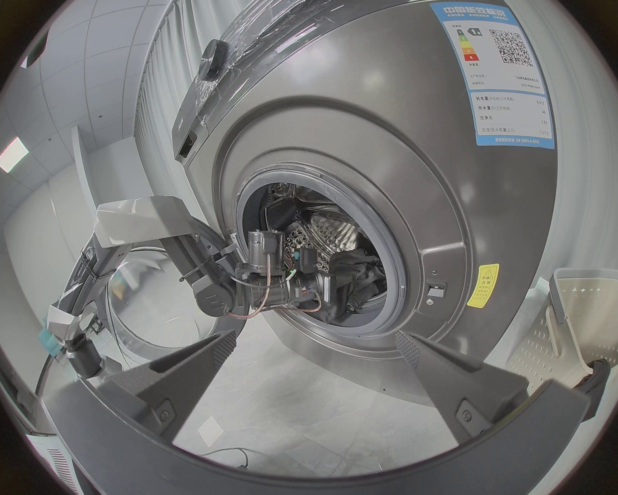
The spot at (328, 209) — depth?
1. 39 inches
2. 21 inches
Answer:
2
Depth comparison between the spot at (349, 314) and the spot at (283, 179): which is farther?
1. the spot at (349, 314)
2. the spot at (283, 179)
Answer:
1
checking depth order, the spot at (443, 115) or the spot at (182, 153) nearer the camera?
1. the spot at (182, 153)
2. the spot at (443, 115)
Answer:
2
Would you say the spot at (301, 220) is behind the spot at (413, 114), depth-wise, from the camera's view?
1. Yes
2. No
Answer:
1
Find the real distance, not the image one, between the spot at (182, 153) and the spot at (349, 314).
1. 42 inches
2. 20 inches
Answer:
2
